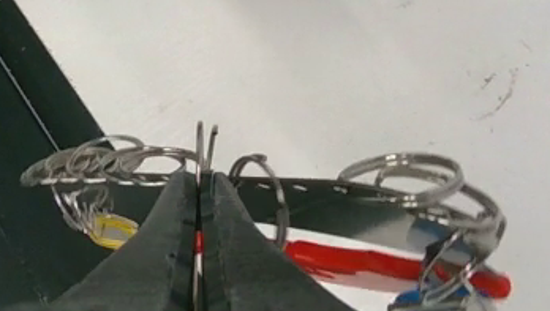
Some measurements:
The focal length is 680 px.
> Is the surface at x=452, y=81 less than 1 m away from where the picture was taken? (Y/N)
Y
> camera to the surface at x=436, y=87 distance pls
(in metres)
Roughly 0.477 m.
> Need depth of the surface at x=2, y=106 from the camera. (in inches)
19.5 in.
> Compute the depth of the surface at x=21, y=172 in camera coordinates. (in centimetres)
Roughly 48.0 cm from the viewpoint.
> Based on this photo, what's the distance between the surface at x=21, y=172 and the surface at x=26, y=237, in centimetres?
roughly 4.8 cm
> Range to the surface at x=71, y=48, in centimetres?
It's about 50.2 cm away.
